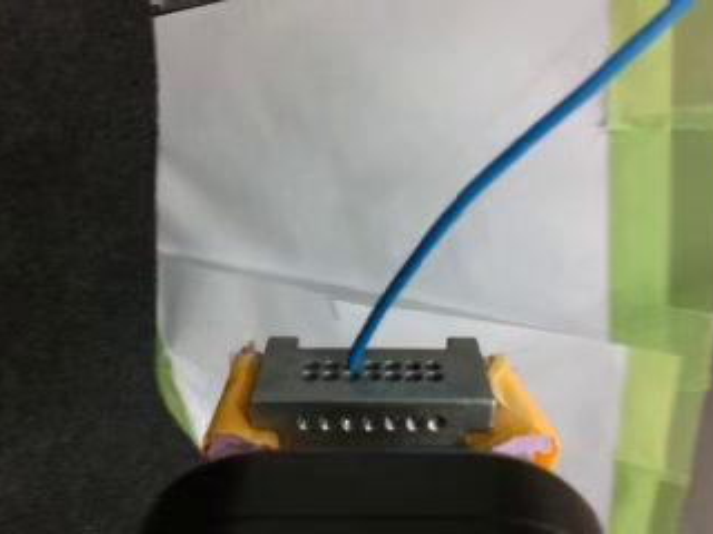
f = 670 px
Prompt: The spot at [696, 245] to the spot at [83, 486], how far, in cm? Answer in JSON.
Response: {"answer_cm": 48.9}

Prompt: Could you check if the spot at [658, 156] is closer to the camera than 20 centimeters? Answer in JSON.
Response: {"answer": false}

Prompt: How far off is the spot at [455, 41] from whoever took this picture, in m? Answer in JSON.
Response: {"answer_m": 0.342}

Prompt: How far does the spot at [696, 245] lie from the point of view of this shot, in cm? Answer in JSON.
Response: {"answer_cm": 32.4}

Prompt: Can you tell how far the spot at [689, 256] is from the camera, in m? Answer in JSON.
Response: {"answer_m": 0.328}

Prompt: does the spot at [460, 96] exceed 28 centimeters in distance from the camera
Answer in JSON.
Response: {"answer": true}

